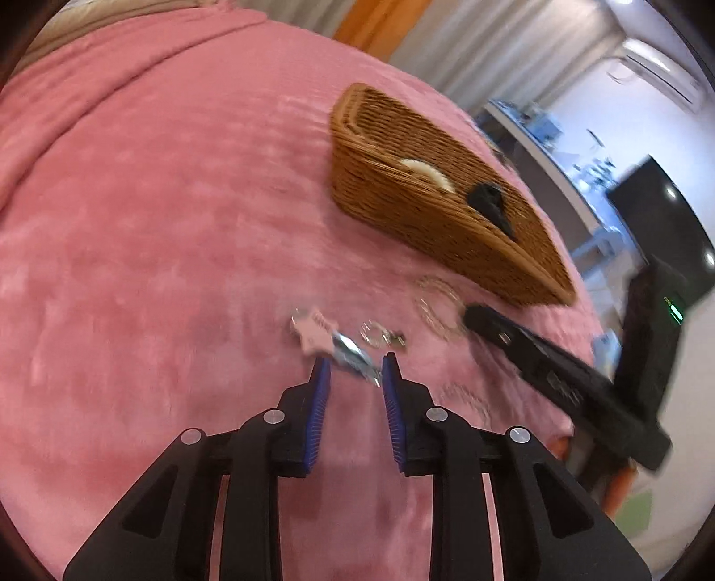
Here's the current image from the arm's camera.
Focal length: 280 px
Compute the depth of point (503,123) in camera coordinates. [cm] 149.7 cm.
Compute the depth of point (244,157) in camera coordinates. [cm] 17.1 cm.
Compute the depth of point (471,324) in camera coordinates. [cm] 18.4 cm.
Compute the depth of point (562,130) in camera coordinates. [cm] 147.2 cm.
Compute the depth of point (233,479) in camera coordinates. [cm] 4.9 cm.
